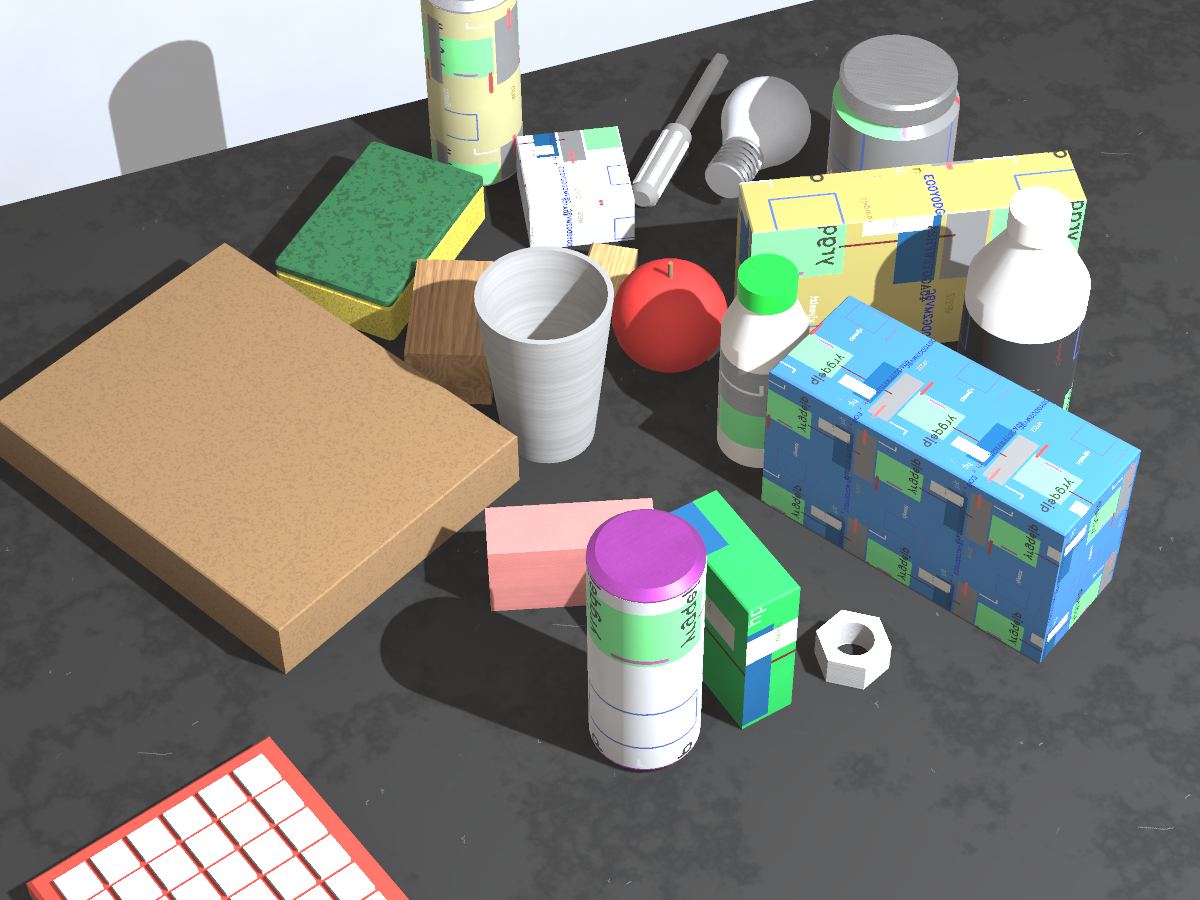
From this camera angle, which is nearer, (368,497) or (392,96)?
(368,497)

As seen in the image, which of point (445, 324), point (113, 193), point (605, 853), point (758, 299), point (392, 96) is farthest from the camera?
point (392, 96)

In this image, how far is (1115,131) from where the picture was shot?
150.1 centimetres

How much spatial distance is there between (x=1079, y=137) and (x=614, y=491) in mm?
387

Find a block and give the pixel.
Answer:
(448,328)

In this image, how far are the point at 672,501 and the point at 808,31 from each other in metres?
0.391

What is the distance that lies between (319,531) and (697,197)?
0.342 metres

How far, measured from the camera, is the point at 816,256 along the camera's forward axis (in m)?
1.323

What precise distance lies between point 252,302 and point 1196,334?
20.12 inches

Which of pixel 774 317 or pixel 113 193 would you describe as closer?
pixel 774 317

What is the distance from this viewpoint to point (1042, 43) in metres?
1.556

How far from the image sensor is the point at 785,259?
126.0 cm

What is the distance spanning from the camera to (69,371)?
1327 mm

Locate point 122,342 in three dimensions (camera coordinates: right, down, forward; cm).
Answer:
(-25.1, -5.7, 134.1)

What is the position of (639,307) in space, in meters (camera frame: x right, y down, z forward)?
(0.021, -0.075, 1.336)

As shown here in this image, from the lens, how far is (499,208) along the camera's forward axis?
146.0 cm

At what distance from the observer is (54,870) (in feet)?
3.766

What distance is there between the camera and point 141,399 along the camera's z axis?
131.4 cm

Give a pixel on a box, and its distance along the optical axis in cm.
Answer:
(946, 476), 119.8 cm
